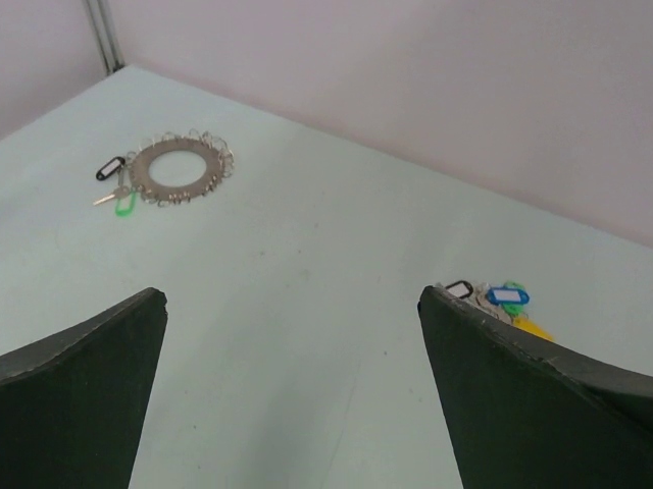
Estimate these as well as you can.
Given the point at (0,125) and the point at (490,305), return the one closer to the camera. the point at (490,305)
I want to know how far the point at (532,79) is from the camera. 21.6 inches
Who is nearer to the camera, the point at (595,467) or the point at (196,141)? the point at (595,467)
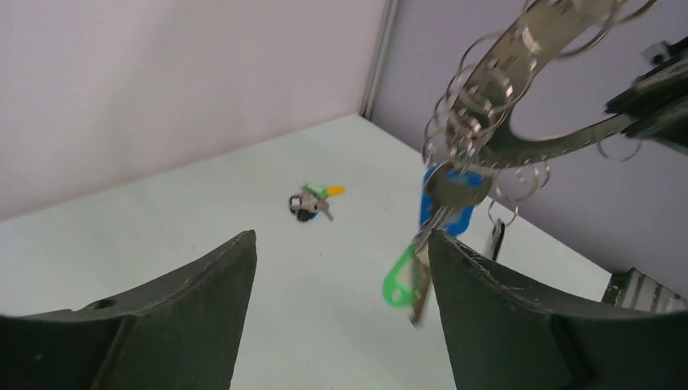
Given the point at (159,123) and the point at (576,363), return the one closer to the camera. the point at (576,363)
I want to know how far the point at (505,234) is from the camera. 27.8 inches
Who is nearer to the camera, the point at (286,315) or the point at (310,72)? the point at (286,315)
